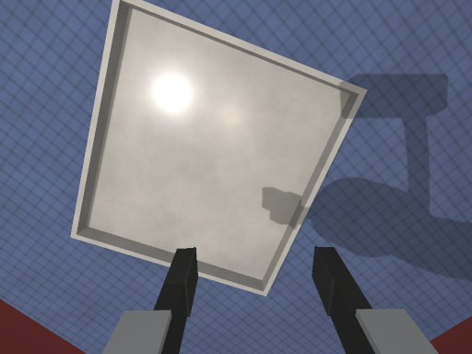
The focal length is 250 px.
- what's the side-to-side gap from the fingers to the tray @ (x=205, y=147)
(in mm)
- 53 millimeters to the left, roughly.
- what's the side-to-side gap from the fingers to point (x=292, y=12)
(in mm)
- 50 millimeters to the right, roughly.
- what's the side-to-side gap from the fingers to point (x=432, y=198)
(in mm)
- 258 millimeters to the right, roughly.
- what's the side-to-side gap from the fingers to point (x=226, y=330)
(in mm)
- 29 millimeters to the left, roughly.
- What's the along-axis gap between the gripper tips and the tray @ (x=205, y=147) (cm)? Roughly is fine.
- About 19 centimeters.
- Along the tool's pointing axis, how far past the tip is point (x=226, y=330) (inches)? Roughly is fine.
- Approximately 7 inches.
